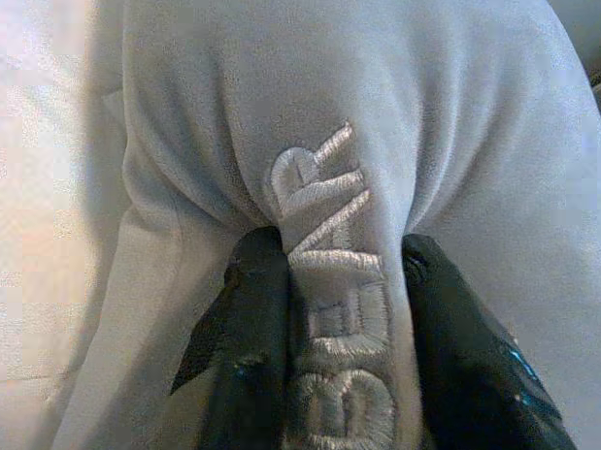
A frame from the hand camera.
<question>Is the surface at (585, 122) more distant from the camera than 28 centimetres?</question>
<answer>Nope.</answer>
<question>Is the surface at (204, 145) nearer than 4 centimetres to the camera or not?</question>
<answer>Nope.</answer>
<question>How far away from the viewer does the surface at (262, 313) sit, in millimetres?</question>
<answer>64</answer>
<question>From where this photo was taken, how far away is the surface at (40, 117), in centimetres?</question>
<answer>15.6</answer>
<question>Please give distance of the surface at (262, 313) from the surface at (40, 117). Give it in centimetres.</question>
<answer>14.4</answer>
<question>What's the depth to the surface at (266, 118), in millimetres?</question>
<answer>89</answer>
